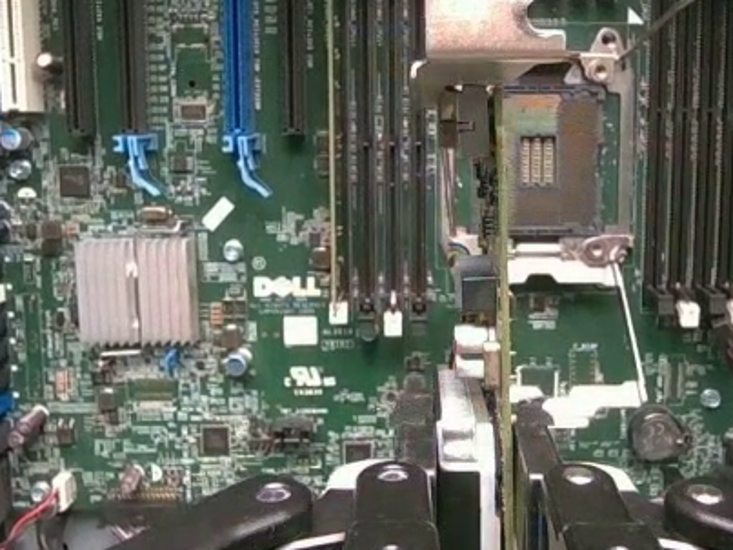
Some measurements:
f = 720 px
Operator: Can I get the width of the finned bare-metal heatsink at [133, 281]?
A) 385 mm
B) 93 mm
C) 189 mm
D) 46 mm
Robot: D
Operator: Quick one: depth of the motherboard at [391, 26]?
A) 67 mm
B) 107 mm
C) 274 mm
D) 171 mm
Robot: C
